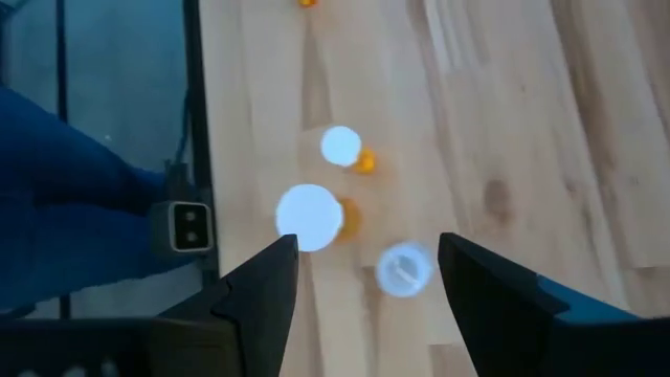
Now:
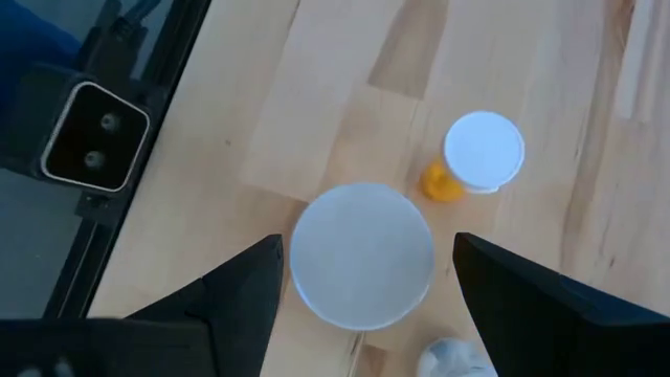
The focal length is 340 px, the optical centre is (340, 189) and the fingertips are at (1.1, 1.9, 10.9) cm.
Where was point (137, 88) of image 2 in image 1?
[195, 195]
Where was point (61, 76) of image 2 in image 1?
[164, 206]
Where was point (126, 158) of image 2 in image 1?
[204, 230]
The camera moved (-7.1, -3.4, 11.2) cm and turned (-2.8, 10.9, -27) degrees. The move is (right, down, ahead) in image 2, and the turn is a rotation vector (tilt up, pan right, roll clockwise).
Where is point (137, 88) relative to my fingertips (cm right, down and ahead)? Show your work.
In image 1: (195, 195)
Lens distortion: small
Corrected for the turn = (195, 195) rotated by (2.8, -10.9, 27) degrees = (131, 89)
Shift in x = 131 - 137 = -6 px, too small to triangulate
Depth by eye: about 16.3 cm
Right of the camera = (x - centre x) * depth / focal length = (137 - 340) * 16.3 / 340 = -9.7 cm
Down from the camera = (y - centre y) * depth / focal length = (88 - 189) * 16.3 / 340 = -4.8 cm
Offset = (right, down, depth) - fingertips = (-9.7, -4.8, 16.3) - (1.1, 1.9, 10.9) = (-10.8, -6.7, 5.4) cm
Between the fingers? no
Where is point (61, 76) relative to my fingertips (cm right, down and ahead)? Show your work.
In image 1: (164, 206)
Lens distortion: small
Corrected for the turn = (164, 206) rotated by (2.8, -10.9, 27) degrees = (91, 82)
Shift in x = 91 - 61 = 30 px
Pixels from centre = 91 - 340 = -249 px
Depth = (focal length * move right - pixels from centre * move ahead) / shift = (340 * (-7.1) - (-249) * 11.2) / 30 = (-2414 - (-2788.8)) / 30 = 374.8 / 30 = 12.5 cm
Right of the camera: about -10.4 cm
Down from the camera: about -4.2 cm
Offset = (right, down, depth) - fingertips = (-10.4, -4.2, 12.5) - (1.1, 1.9, 10.9) = (-11.5, -6.1, 1.6) cm
Between the fingers? no
